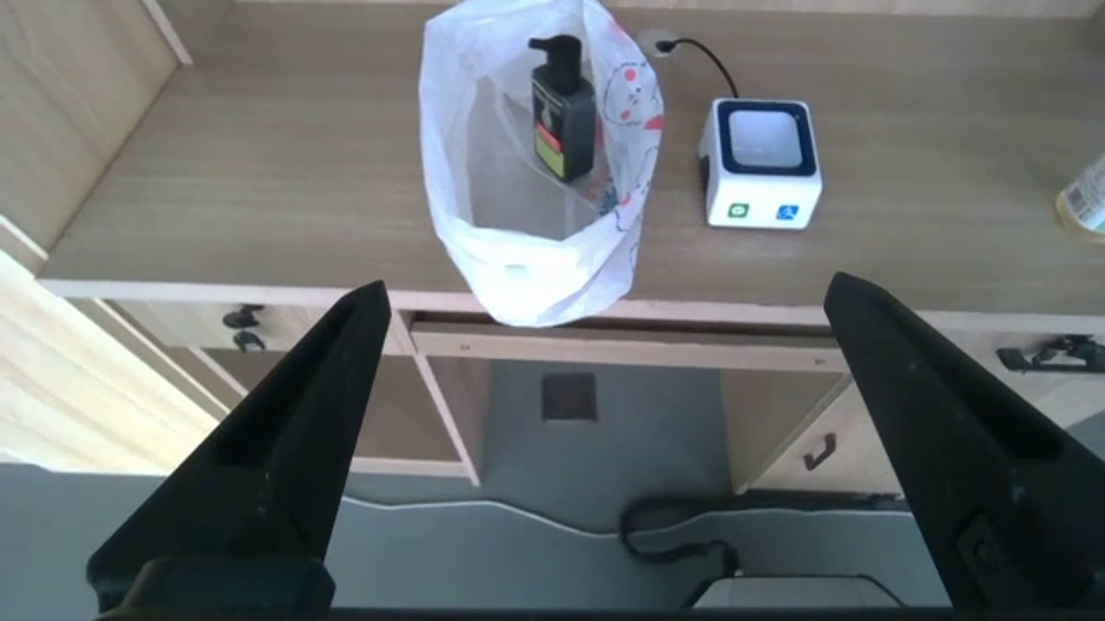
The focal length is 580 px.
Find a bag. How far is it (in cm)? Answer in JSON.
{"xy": [546, 275], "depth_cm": 43.7}
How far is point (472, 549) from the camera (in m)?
1.081
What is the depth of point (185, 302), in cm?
56.6
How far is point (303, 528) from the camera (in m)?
0.091
